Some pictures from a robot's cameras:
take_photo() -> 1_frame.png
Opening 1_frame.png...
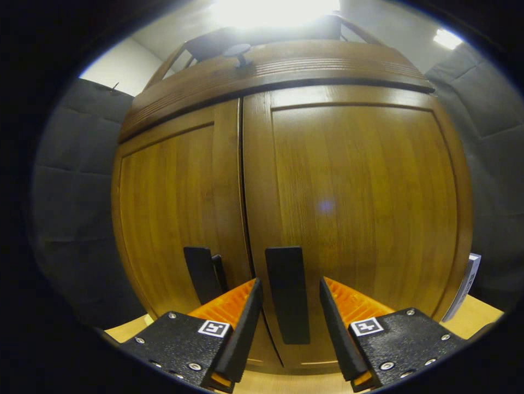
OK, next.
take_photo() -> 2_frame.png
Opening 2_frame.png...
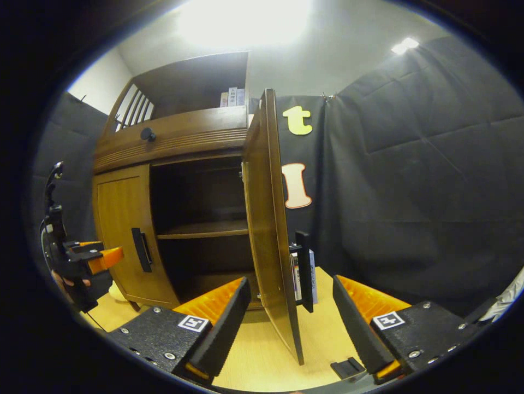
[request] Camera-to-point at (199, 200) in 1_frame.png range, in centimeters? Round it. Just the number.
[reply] 19
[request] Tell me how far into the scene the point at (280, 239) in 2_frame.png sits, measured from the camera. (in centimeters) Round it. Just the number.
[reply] 16
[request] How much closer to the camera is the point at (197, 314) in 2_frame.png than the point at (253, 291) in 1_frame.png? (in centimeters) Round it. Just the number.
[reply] 4
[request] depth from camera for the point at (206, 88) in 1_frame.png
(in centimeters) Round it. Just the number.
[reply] 20
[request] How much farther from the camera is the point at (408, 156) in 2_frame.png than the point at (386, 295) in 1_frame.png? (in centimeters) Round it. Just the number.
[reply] 39
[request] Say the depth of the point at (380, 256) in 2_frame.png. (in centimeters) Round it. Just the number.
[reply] 64
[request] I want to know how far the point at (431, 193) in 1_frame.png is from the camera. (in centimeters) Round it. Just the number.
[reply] 12
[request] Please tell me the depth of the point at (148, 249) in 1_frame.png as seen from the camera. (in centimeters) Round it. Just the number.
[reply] 22
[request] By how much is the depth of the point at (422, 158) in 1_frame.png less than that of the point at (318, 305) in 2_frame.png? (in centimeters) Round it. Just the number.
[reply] 37
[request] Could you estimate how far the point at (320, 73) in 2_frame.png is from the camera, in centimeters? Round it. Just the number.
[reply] 117
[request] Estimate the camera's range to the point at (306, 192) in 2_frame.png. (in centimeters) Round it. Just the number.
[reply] 112
